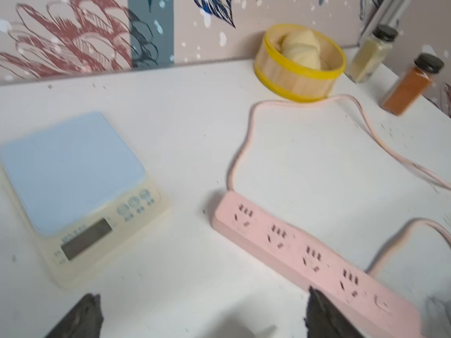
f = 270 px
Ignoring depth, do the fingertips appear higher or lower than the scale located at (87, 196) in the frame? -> lower
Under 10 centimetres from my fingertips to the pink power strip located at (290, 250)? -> no
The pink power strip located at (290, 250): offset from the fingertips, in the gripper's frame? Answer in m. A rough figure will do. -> right by 0.10 metres, down by 0.14 metres, forward by 0.16 metres
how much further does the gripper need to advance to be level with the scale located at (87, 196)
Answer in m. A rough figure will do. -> roughly 0.17 metres
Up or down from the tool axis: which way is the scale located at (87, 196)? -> down
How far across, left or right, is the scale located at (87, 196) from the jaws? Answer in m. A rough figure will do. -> left by 0.12 metres
